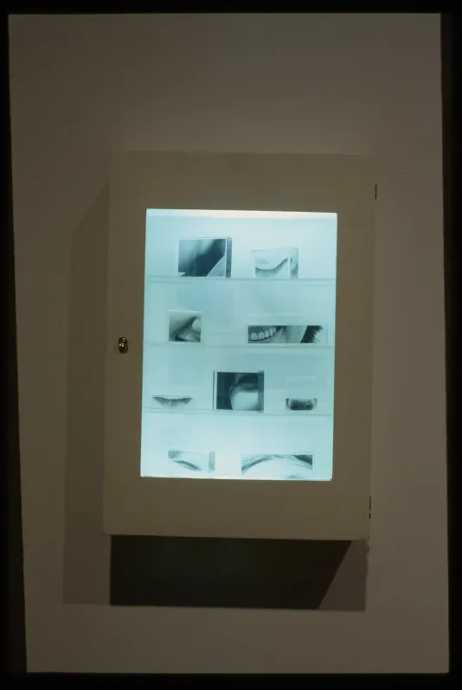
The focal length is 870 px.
How wide is the illuminated cabinet interior, so I know how far to open the claw, in m?
0.30 meters

How far away does the illuminated cabinet interior sit from the point where this was shot, in m?
1.38 meters

